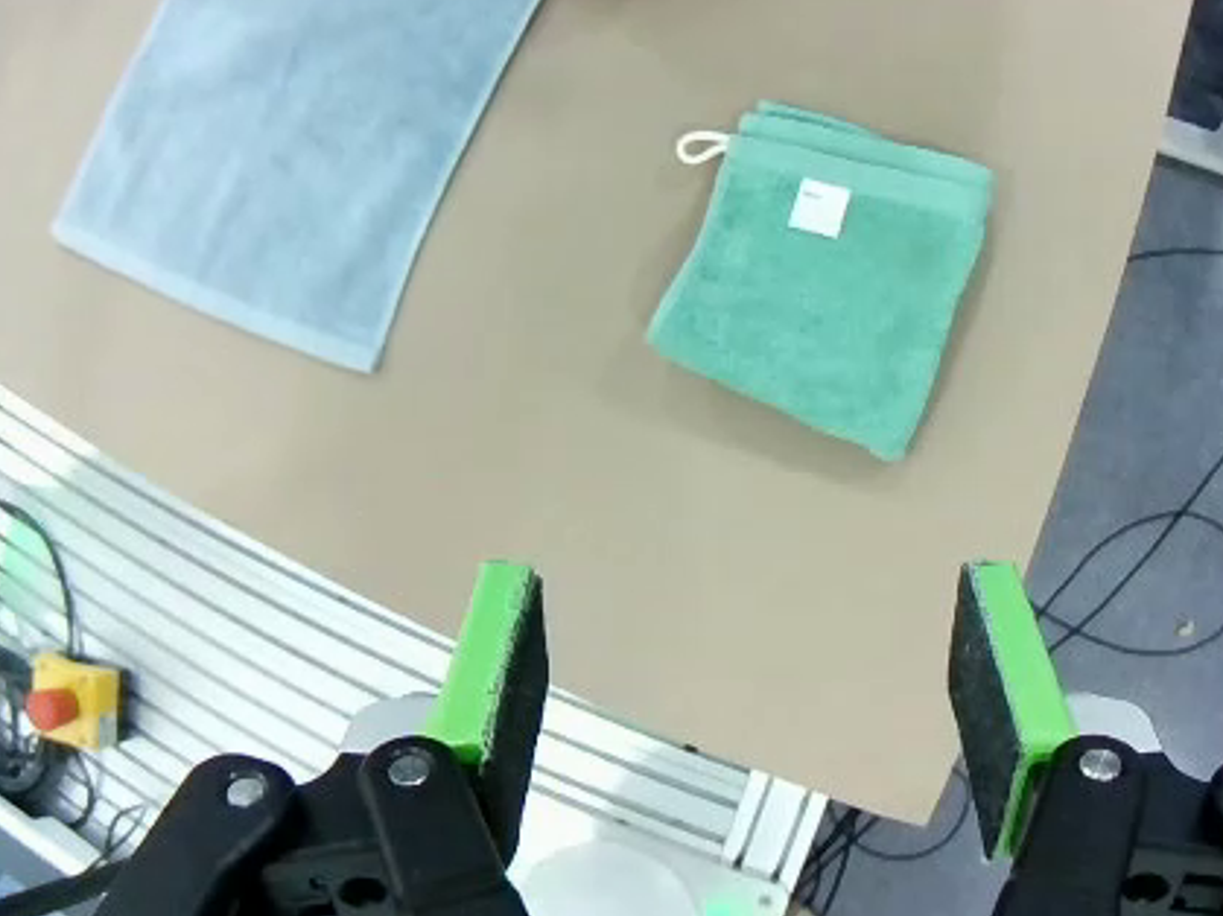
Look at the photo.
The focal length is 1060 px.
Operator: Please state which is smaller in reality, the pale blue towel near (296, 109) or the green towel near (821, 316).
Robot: The green towel
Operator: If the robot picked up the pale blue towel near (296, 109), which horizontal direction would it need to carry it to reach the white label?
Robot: Right
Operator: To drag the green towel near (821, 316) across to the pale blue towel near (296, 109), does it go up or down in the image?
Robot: Up
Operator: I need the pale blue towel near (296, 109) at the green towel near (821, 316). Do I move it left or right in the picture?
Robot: Right
